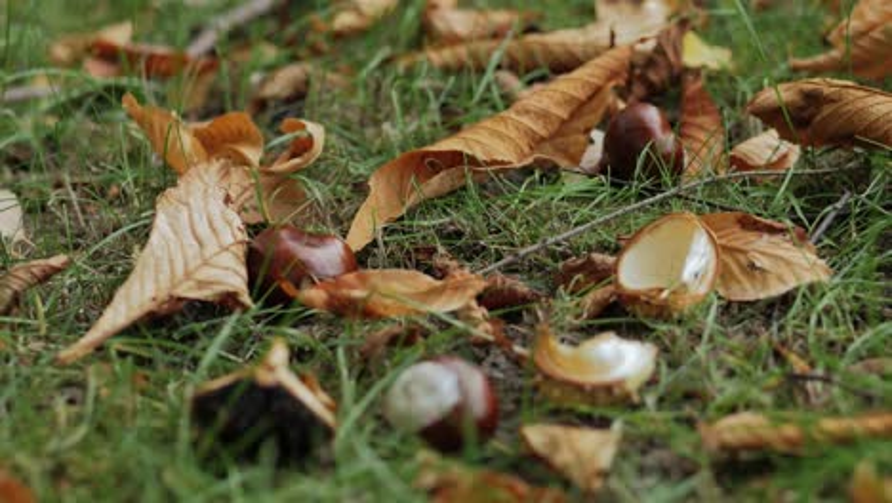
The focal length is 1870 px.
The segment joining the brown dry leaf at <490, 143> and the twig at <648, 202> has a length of six centimetres.
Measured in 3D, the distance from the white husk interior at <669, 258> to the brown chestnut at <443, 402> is ten centimetres.
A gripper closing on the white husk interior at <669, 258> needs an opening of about three centimetres.
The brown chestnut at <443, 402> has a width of three centimetres.
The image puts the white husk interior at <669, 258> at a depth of fifty-seven centimetres.
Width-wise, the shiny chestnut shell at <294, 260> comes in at three centimetres.
